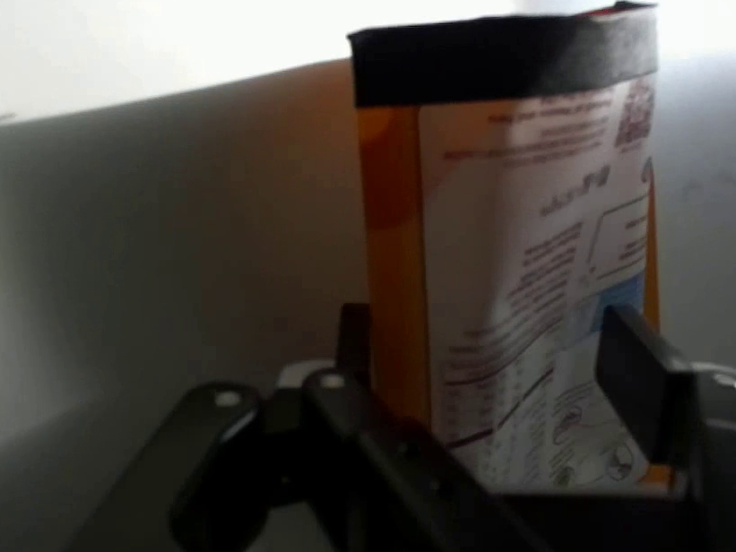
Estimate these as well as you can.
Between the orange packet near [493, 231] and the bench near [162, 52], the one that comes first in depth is the orange packet.
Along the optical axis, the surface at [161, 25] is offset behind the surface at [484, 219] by 2.5 cm.
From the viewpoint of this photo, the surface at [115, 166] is 14.4 cm away.
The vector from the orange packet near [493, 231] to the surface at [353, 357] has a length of 3.9 cm.
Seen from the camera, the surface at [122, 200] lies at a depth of 14.5 cm.
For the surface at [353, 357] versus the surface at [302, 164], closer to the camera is the surface at [353, 357].
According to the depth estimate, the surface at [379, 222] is 12.7 cm from the camera.
